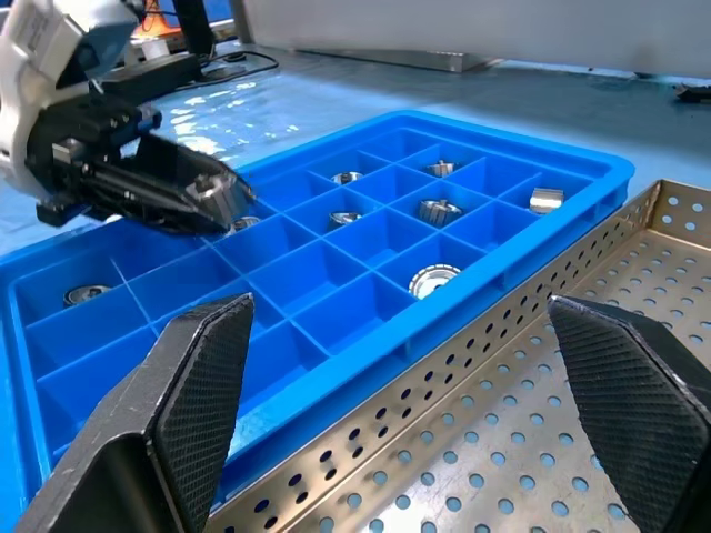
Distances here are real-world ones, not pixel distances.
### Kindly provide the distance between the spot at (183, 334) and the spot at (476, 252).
about 0.211 meters

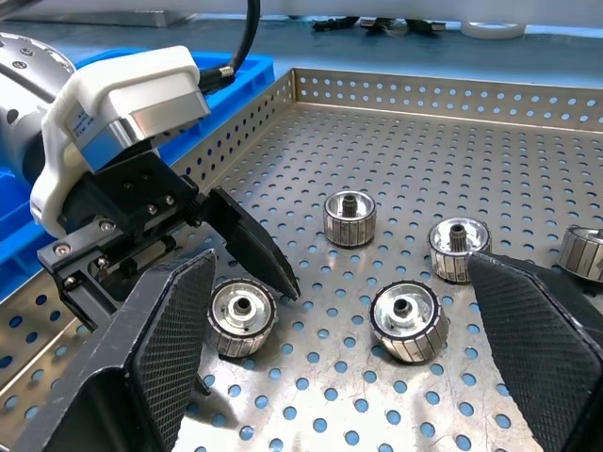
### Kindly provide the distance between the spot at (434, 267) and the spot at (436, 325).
about 0.062 meters

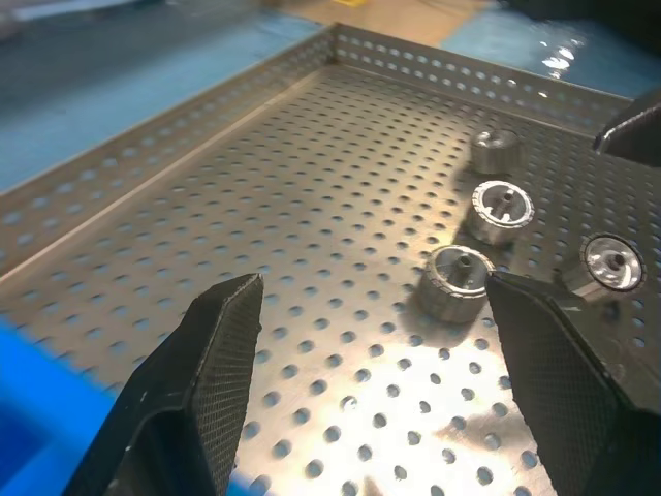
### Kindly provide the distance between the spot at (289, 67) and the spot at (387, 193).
about 0.187 meters

